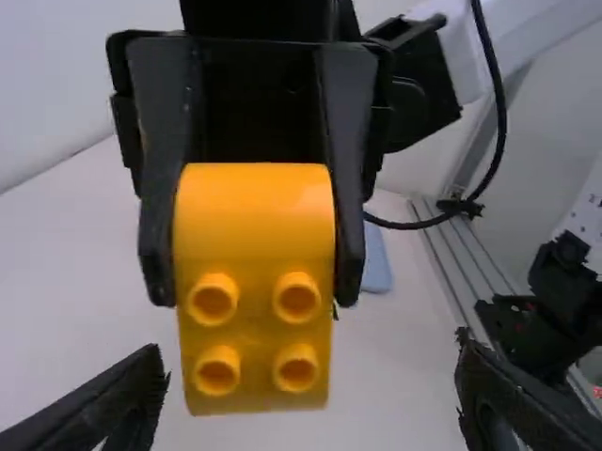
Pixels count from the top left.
Up or down, and how much, to bring the fingers in line with the yellow block near <254, 225> in the wrist camera picture, in centimetres? Tell me briefly.
Answer: 4.2 cm up relative to the gripper axis.
In the left-right direction, how far is the yellow block near <254, 225> from the fingers, in centimetres? Tell me briefly.
Answer: I'd say 1.1 cm to the left.
